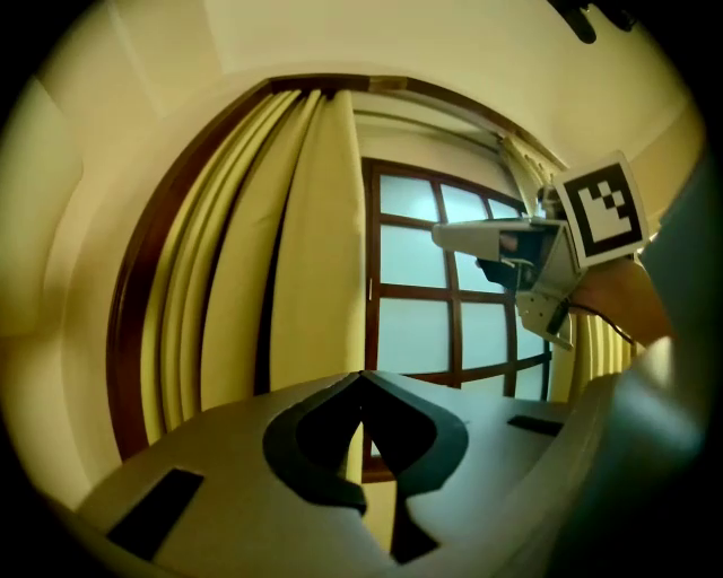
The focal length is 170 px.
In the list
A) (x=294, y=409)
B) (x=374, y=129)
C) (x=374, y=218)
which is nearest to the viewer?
(x=294, y=409)

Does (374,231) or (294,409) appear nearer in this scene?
(294,409)

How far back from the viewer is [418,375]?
0.442m

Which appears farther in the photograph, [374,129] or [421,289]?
[374,129]

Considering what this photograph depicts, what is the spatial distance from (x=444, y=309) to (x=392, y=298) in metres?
0.177

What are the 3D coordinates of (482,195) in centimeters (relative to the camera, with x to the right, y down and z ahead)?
(60.8, -44.0, 67.3)

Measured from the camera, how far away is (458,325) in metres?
0.493

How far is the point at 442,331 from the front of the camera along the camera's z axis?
0.486 meters

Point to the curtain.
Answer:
[316, 248]

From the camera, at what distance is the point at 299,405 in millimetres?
67

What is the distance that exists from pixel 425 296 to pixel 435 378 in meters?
0.253

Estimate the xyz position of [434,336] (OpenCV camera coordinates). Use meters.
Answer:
(0.228, 0.158, 0.479)

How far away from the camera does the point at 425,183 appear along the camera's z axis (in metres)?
0.638

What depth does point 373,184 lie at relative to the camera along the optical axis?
59.6cm

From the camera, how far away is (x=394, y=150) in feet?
2.168

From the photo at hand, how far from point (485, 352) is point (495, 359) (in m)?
0.059

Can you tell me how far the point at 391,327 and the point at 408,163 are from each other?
70.2 cm

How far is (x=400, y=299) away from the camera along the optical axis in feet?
1.627
